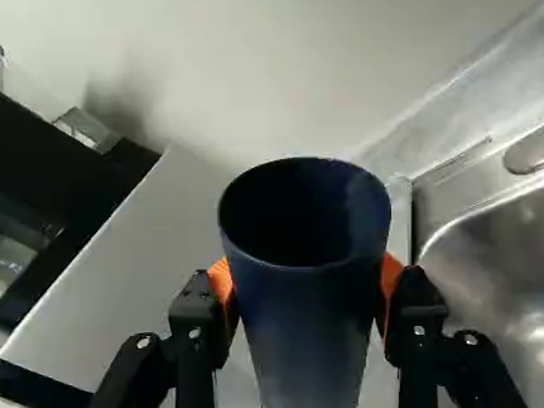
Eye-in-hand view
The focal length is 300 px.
Query: Which is nearest the camera out of the spot at (61, 403) and the spot at (218, 119)?
Result: Between the spot at (61, 403) and the spot at (218, 119), the one that comes first in depth is the spot at (61, 403).
Query: What distance is the spot at (410, 116) from the camera at?
Result: From where the picture was taken, the spot at (410, 116) is about 0.405 m away.
Query: Could you check which is nearer to the camera, the spot at (313, 87) or the spot at (43, 388)?
Result: Depth-wise, of the spot at (313, 87) and the spot at (43, 388), the nearer is the spot at (43, 388).
